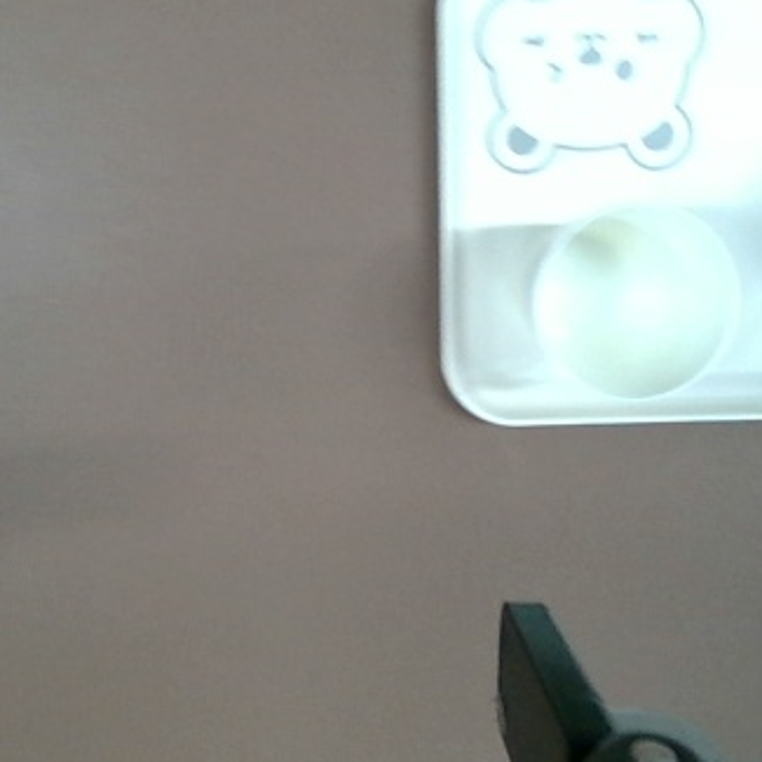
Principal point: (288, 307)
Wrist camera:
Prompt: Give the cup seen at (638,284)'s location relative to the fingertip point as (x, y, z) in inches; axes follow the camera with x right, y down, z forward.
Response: (6.9, -2.9, 10.2)

